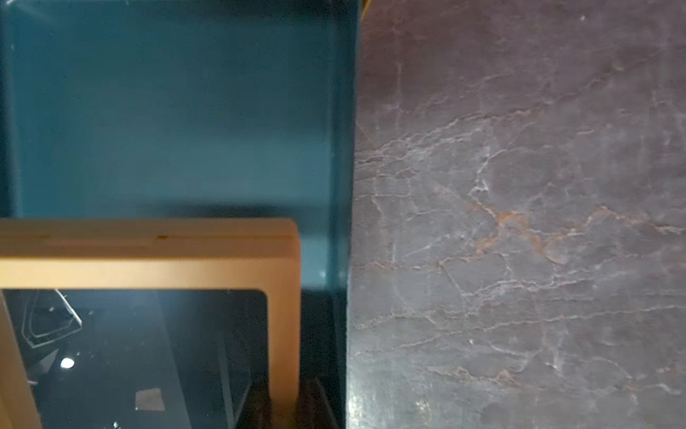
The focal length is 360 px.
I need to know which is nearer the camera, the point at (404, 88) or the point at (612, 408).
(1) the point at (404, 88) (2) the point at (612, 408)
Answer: (1) the point at (404, 88)
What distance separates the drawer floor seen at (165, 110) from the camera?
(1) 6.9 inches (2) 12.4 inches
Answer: (1) 6.9 inches
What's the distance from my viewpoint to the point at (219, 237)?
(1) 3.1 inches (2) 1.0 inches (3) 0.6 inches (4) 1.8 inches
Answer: (1) 3.1 inches
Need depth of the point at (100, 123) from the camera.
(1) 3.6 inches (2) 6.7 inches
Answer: (2) 6.7 inches
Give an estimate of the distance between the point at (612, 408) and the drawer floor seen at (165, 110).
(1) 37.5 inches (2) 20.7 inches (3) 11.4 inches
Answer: (3) 11.4 inches
